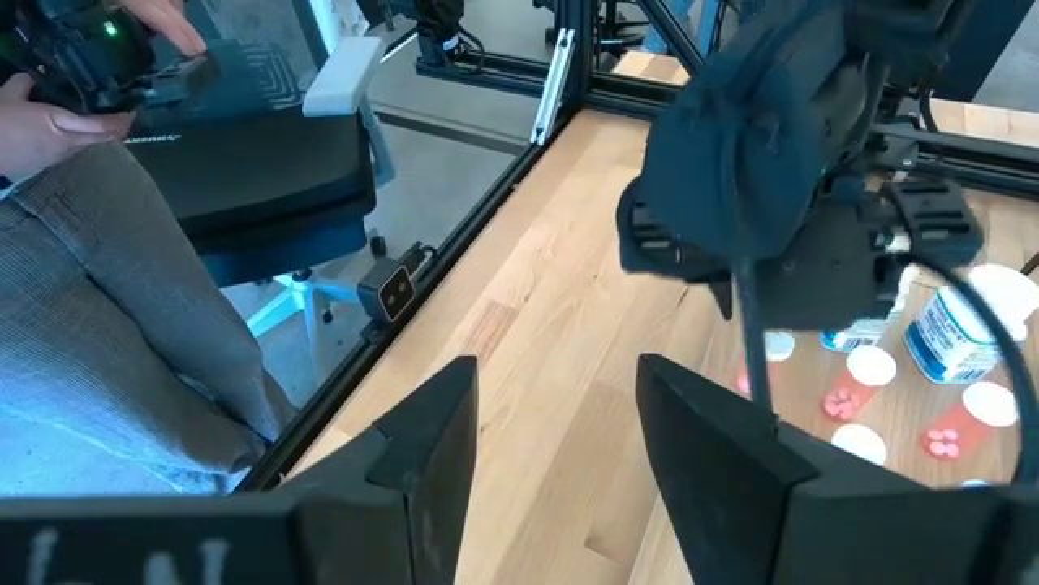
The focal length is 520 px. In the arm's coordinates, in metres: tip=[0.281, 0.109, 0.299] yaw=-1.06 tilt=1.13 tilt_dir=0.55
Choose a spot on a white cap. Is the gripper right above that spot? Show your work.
White cap: at (991, 405)
Spot straight below the gripper: below the picture
Error right in the picture ≈ 0.257 m
Error up in the picture ≈ 0.104 m
Picture right, in the arm's axes = (cos(yaw), sin(yaw)) = (cos(-1.06), sin(-1.06)) = (0.489, -0.872)
Picture up, in the arm's axes = (-sin(yaw), cos(yaw)) = (0.872, 0.489)
Move = error right × picture right + error up × picture up = 0.257 × (0.489, -0.872) + 0.104 × (0.872, 0.489) = (0.216, -0.173) m
New position = tip + move = (0.281, 0.109) + (0.216, -0.173) = (0.497, -0.064) m
Length of the move = √(0.216² + (-0.173)²) = 0.277 m
Lined up (within 0.02 m)? 0.277 ≥ 0.02, so no
